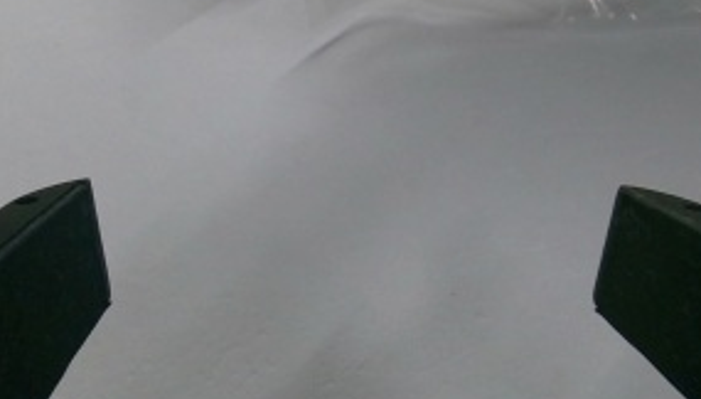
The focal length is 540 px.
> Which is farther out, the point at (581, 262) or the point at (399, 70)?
The point at (399, 70)
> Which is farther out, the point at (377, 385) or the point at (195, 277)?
The point at (195, 277)
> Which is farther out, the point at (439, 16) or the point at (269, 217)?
The point at (439, 16)
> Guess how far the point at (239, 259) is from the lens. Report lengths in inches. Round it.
7 inches
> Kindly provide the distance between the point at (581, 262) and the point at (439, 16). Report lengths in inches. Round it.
5 inches
